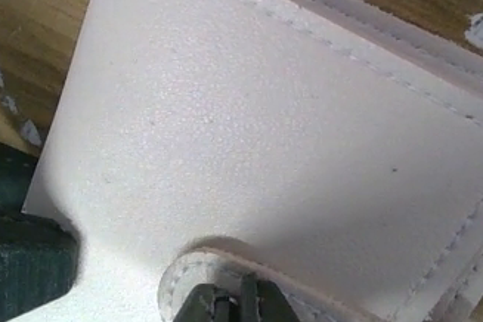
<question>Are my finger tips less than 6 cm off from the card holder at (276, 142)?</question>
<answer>yep</answer>
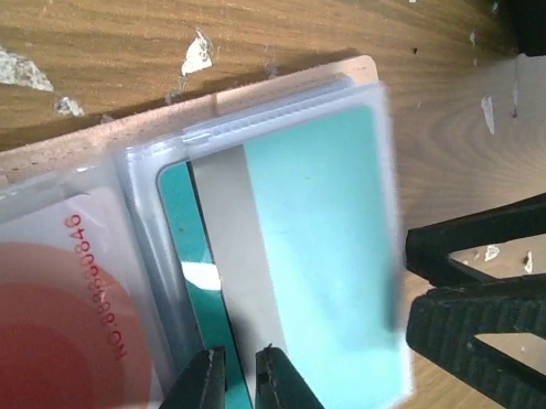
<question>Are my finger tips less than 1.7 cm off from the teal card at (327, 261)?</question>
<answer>nope</answer>
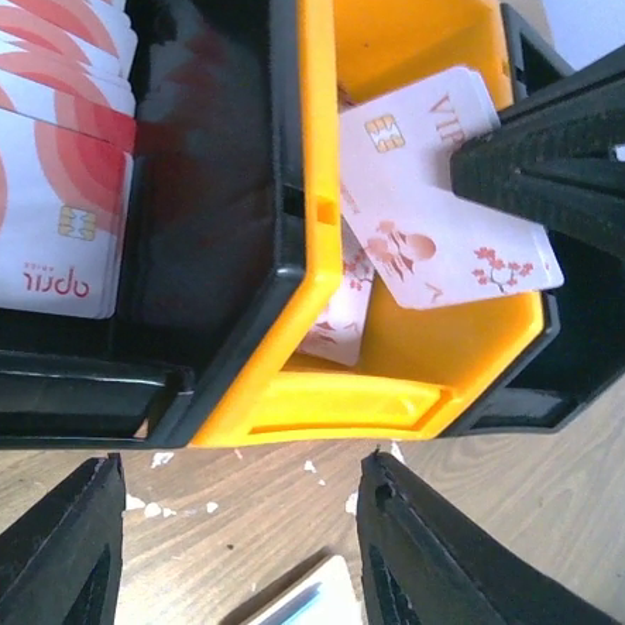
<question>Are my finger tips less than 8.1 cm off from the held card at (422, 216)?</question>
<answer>nope</answer>
